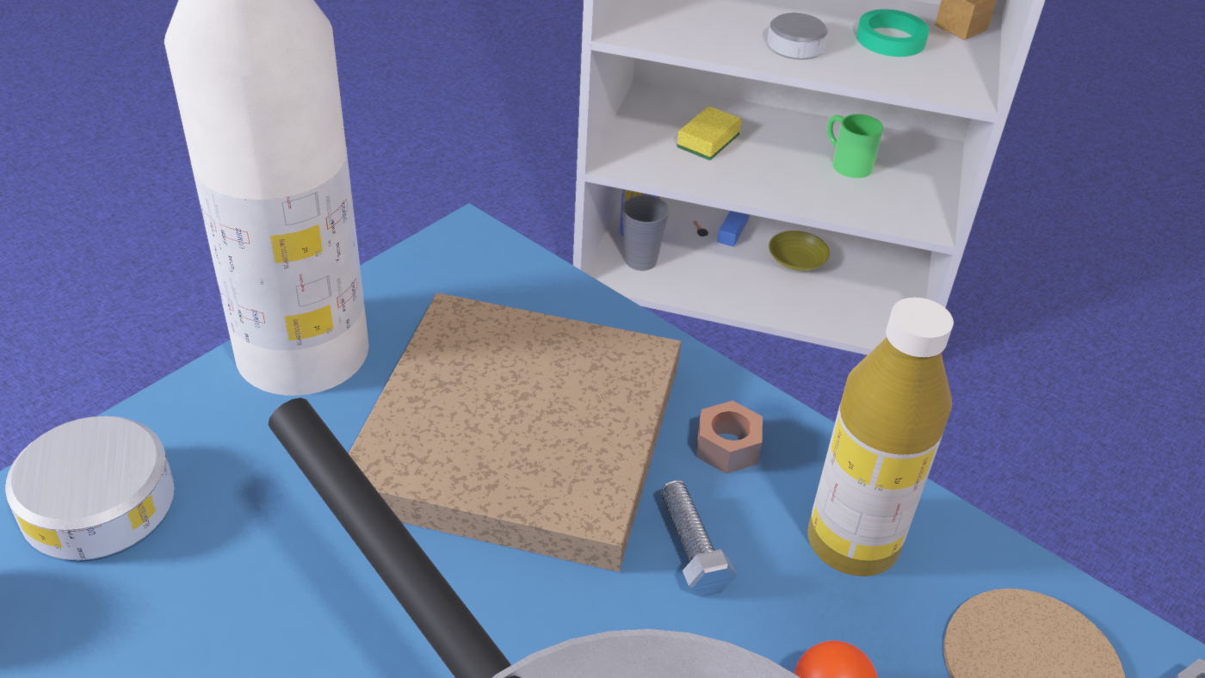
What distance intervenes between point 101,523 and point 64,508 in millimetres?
22

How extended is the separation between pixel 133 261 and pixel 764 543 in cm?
165.5

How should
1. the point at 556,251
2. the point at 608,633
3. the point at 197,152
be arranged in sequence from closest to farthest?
the point at 608,633 < the point at 197,152 < the point at 556,251

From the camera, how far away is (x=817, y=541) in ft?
2.233

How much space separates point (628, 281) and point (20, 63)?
4.786 feet

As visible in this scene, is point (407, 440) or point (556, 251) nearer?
point (407, 440)

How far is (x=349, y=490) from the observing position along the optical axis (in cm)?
53.0

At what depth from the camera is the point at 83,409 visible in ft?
5.853

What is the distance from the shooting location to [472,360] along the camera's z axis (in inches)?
29.78

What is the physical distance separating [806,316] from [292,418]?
1.540 metres

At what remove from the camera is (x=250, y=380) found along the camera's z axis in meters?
0.763

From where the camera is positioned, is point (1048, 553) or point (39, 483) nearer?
point (39, 483)

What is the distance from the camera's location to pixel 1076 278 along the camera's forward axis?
2143mm

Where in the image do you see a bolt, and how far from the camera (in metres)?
[696,544], 0.663 metres

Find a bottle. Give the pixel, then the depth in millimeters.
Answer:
[884,443], 603 millimeters

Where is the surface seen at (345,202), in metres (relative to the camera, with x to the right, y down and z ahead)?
(-0.153, -0.081, 0.700)

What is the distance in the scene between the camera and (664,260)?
6.893 feet

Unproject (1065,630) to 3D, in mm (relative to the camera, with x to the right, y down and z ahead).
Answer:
(256, 161, 650)

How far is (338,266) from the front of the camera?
71.5 cm
